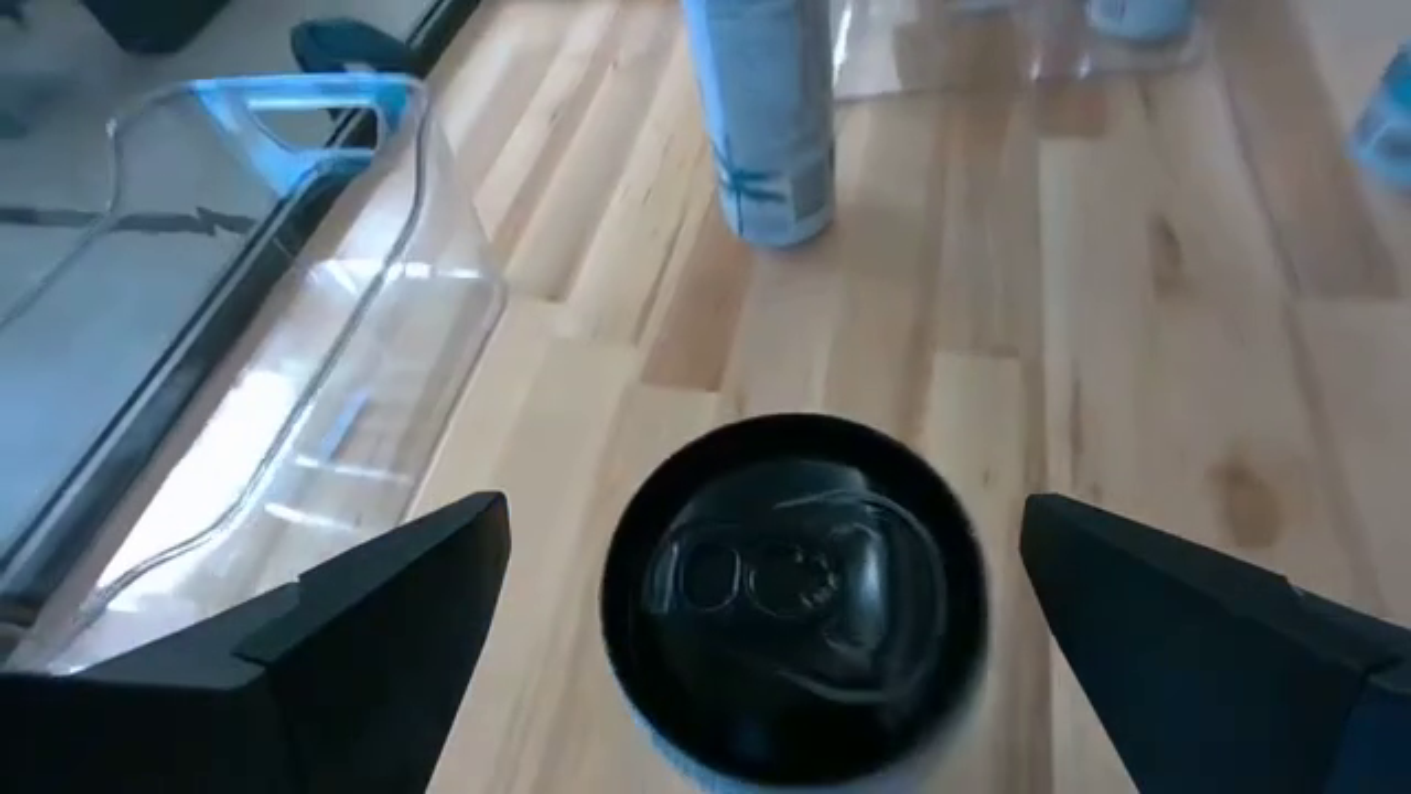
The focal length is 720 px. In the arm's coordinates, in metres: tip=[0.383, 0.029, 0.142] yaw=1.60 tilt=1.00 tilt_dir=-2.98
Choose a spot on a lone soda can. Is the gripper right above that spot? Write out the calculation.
Lone soda can: pixel (796, 578)
Spot straight below the gripper: (776, 527)
Gap right in the picture ≈ 0.003 m
Gap up in the picture ≈ -0.010 m
Picture right, in the arm's axes = (cos(yaw), sin(yaw)) = (cos(1.60), sin(1.60)) = (-0.029, 1.000)
Picture up, in the arm's axes = (-sin(yaw), cos(yaw)) = (-1.000, -0.029)
Move = gap right · picture right + gap up · picture up = 0.003 · (-0.029, 1.000) + (-0.010) · (-1.000, -0.029) = (0.010, 0.003) m
New position = tip + move = (0.383, 0.029) + (0.010, 0.003) = (0.393, 0.032) m
Distance to move = √(0.010² + 0.003²) = 0.010 m
Lined up (within 0.02 m)? 0.010 < 0.02, so yes
